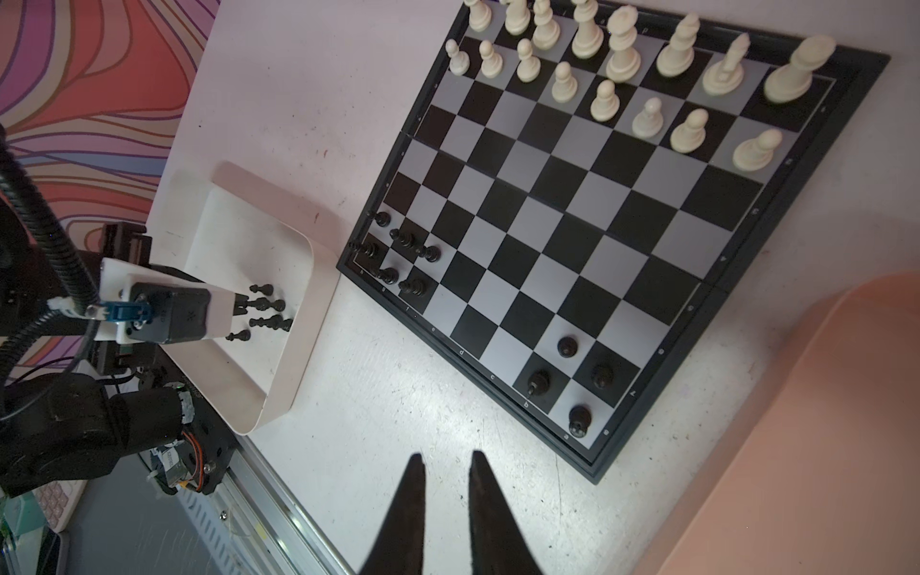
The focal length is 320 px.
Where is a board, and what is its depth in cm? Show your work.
Pixel: (599, 236)
Endpoints: (435, 60), (743, 271)
Apparent size = sqrt((743 - 435)^2 + (271 - 60)^2) = 373 px
Real size ≈ 25.0 cm
Depth = focal length * real size / apparent size = 320 * 25.0 / 373 = 21.4 cm
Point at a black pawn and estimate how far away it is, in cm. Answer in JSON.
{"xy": [580, 416], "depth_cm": 19.2}
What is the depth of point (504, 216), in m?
0.228
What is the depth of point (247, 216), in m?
0.383
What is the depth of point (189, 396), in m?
0.387
